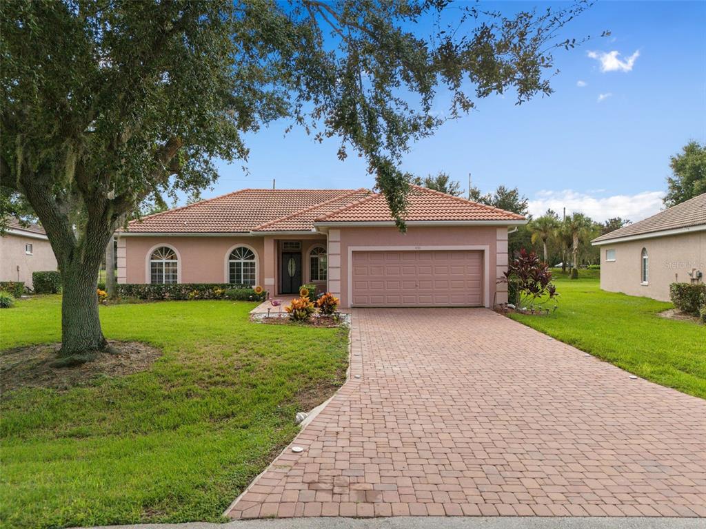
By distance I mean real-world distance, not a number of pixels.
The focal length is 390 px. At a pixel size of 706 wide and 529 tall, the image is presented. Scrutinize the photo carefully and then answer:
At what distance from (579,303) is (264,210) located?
15880 millimetres

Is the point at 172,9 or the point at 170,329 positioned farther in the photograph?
the point at 170,329

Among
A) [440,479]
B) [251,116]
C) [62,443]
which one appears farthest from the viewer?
[251,116]

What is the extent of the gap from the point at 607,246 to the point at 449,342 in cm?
2014

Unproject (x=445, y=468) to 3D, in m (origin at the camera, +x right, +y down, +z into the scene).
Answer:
(0.88, 1.93, 3.67)

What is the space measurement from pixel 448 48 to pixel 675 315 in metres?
13.2

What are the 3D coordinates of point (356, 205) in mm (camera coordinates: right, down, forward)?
(122, -2317, 15219)

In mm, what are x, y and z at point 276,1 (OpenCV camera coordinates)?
(-1389, -4808, 7059)

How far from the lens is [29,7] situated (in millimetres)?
4039

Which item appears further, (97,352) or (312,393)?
(97,352)

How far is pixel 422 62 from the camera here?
659 cm

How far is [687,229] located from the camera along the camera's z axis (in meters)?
15.4

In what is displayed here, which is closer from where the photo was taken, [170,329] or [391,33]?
[391,33]

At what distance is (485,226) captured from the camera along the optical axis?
14.5 m

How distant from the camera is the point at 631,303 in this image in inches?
661

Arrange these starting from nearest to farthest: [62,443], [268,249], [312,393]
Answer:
[62,443], [312,393], [268,249]

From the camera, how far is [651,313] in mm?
14086

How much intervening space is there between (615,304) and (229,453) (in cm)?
1752

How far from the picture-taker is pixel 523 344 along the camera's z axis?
8.79 meters

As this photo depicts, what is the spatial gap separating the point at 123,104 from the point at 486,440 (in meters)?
6.09

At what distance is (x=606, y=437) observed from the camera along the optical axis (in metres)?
4.33

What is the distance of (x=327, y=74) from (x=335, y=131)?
97 cm

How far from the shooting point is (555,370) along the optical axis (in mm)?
6828
